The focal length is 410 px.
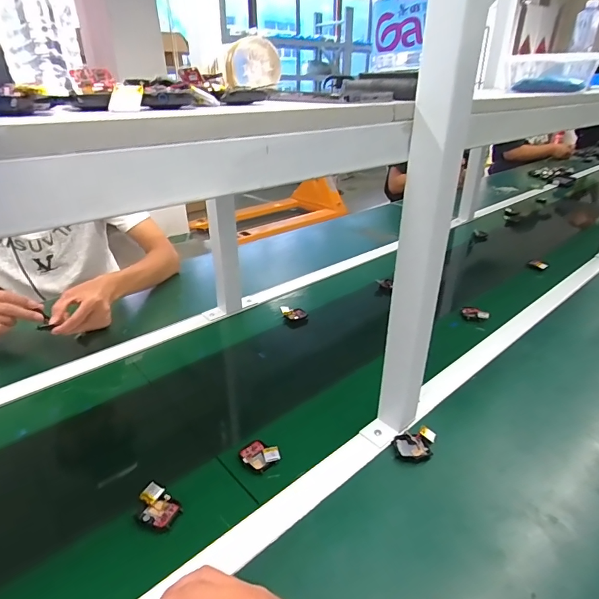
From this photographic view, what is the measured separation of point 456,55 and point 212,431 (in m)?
1.016

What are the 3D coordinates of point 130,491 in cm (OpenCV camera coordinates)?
(-41.0, 46.6, 99.1)

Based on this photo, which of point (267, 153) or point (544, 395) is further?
point (544, 395)

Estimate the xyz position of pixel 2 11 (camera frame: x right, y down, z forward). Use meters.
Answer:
(-0.288, -0.279, 0.395)

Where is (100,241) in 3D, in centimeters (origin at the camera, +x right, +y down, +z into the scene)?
(-48.4, -14.2, 99.2)

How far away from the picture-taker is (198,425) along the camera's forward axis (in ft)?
3.613

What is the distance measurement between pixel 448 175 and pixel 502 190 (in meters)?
1.334

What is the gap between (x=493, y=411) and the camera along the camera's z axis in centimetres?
59.0

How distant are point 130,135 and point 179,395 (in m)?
0.931

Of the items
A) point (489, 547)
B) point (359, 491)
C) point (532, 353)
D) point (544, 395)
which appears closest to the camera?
point (489, 547)

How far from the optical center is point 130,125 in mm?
275

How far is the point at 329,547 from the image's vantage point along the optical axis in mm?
447

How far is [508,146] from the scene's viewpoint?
200.3 centimetres

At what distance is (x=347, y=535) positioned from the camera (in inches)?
17.97

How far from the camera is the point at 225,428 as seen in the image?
111.6 centimetres

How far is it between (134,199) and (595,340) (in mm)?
806

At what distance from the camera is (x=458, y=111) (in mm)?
376

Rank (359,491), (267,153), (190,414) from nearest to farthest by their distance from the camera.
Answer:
1. (267,153)
2. (359,491)
3. (190,414)

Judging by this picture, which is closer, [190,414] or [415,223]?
[415,223]

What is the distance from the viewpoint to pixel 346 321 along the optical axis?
800 millimetres

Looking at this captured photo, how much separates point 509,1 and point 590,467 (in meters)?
1.109

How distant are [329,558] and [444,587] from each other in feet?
0.384

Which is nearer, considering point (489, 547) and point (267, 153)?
point (267, 153)
